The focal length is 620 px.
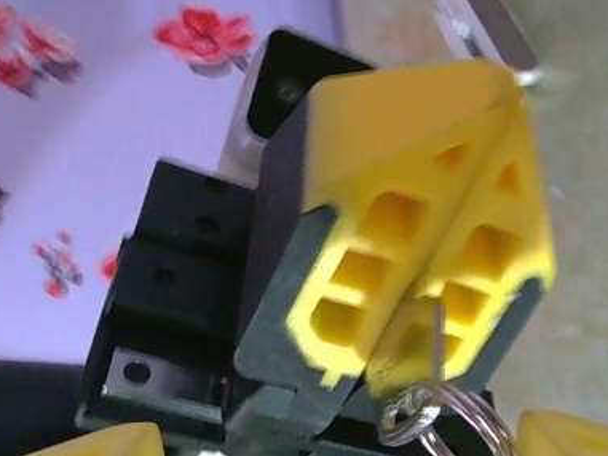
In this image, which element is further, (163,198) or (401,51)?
(401,51)

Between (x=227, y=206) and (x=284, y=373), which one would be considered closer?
(x=284, y=373)

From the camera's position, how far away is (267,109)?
18.3 centimetres

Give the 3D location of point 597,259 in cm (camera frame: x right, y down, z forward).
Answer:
(16.8, 1.8, 34.9)

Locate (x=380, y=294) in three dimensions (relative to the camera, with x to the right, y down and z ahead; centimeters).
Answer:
(1.4, 1.2, 11.1)

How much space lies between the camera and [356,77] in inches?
4.57

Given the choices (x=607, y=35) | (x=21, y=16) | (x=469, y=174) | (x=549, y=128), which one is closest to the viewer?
(x=469, y=174)

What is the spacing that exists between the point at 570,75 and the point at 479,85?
0.29 meters

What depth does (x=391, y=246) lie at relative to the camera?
106 millimetres

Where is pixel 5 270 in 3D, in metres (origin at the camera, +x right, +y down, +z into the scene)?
(-0.316, 0.044, 0.669)

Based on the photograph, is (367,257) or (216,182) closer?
(367,257)

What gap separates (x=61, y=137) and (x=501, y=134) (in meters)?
0.67

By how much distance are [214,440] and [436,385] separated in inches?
2.35

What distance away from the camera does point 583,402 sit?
374mm

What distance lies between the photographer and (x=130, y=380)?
13.9 cm

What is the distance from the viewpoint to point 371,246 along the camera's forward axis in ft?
0.35

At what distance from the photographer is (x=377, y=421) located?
0.412 feet

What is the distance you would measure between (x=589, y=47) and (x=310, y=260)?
299mm

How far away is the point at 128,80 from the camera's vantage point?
2.341 feet

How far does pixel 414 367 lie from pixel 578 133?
0.29 metres

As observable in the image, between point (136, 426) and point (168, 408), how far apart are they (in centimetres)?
5.3

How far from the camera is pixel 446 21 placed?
426 millimetres

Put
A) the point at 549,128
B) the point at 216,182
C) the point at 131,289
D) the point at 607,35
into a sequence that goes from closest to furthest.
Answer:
1. the point at 131,289
2. the point at 216,182
3. the point at 607,35
4. the point at 549,128
